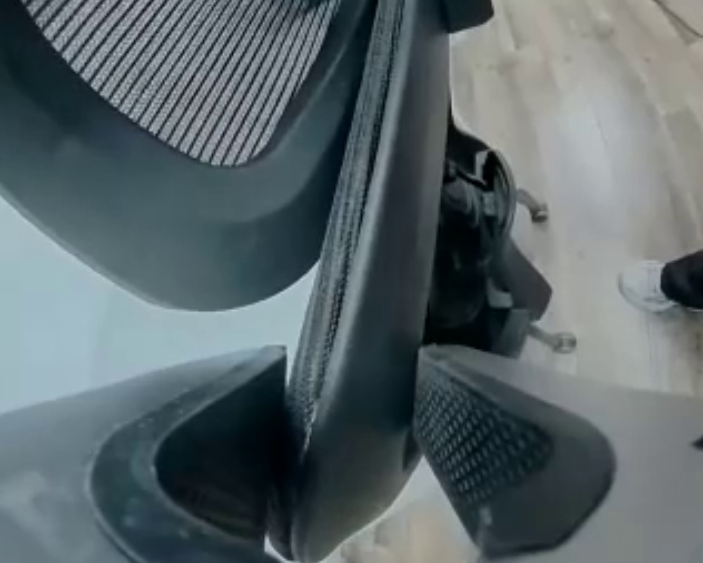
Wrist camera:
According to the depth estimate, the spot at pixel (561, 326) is 90 centimetres from the camera.
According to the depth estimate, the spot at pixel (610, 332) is 81 centimetres from the camera.
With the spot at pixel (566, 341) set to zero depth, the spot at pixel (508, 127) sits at 18 centimetres.
